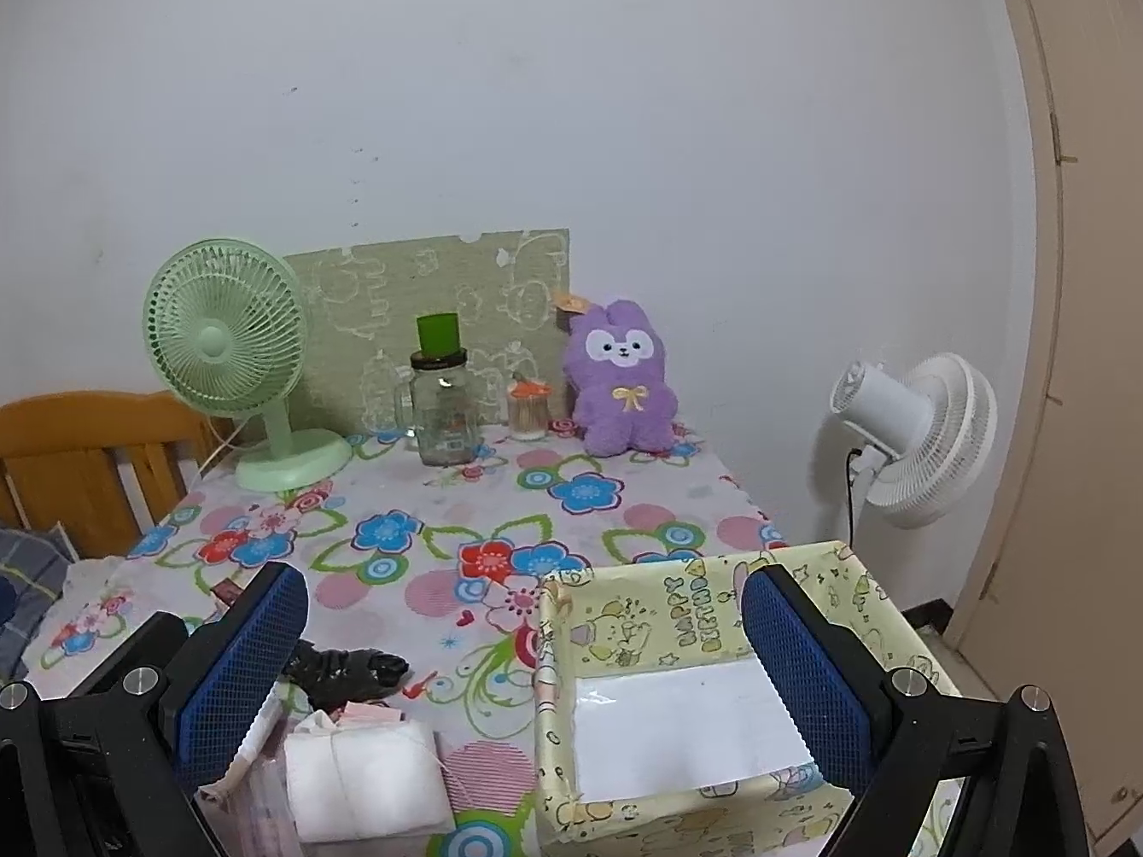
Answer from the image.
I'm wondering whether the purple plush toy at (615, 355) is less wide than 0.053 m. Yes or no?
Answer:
no
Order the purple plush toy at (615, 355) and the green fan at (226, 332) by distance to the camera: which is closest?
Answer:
green fan
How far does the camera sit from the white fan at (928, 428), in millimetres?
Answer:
614
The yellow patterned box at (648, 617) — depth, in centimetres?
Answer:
29.3
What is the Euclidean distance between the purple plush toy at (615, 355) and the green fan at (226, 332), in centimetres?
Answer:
47.2
